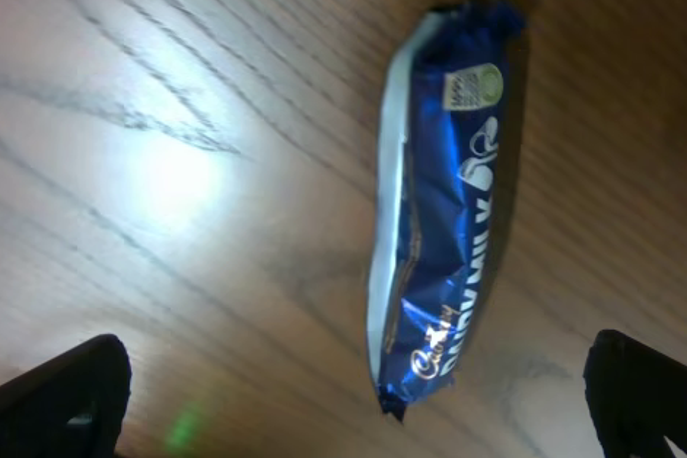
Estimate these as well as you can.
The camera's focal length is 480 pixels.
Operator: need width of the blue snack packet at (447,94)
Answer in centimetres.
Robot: roughly 3.5 centimetres
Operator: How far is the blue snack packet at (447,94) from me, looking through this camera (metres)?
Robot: About 0.120 metres.
